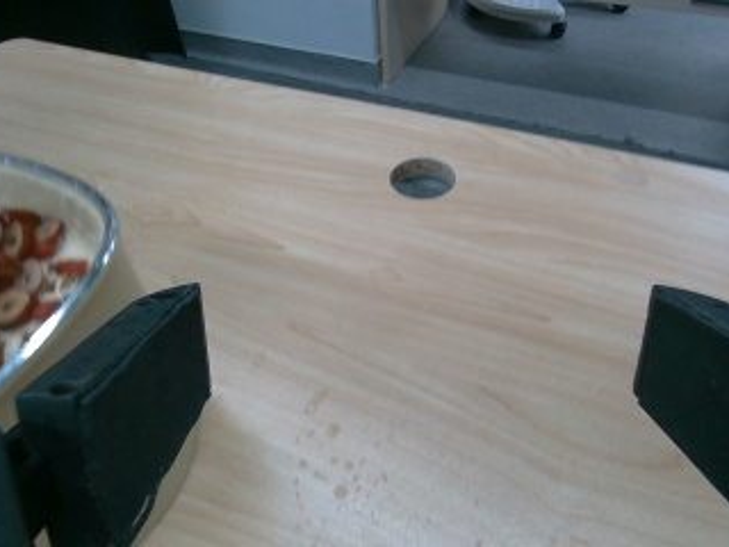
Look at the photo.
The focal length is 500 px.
Operator: How long would a straight line from the spot at pixel (413, 381) to the spot at pixel (666, 147) be, in millimeters? No need to be exact. Return JSON.
Robot: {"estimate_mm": 1380}
Operator: I'm wondering how far the spot at pixel (217, 377) is from the spot at pixel (652, 358). In millimeters, please. No need to be exact. Return JSON.
Robot: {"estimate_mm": 236}
Operator: Answer this for the image: the spot at pixel (698, 90) closer to the camera than the spot at pixel (217, 377)? Return JSON.
Robot: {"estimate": false}
